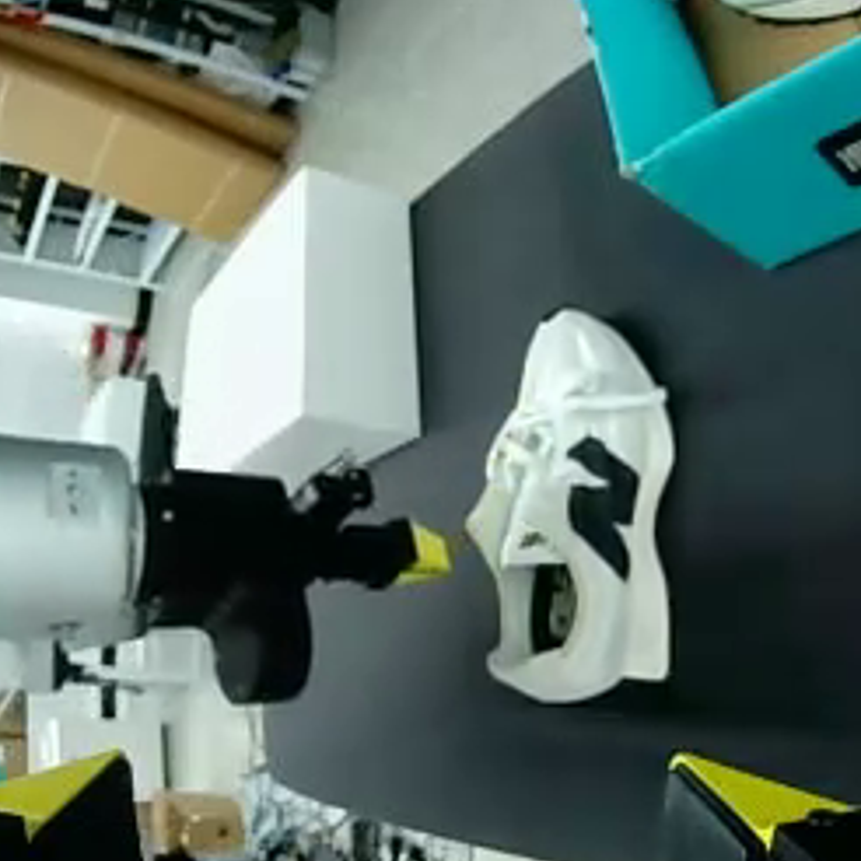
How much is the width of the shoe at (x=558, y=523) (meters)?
0.127 m.
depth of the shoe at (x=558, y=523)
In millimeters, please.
472 mm.
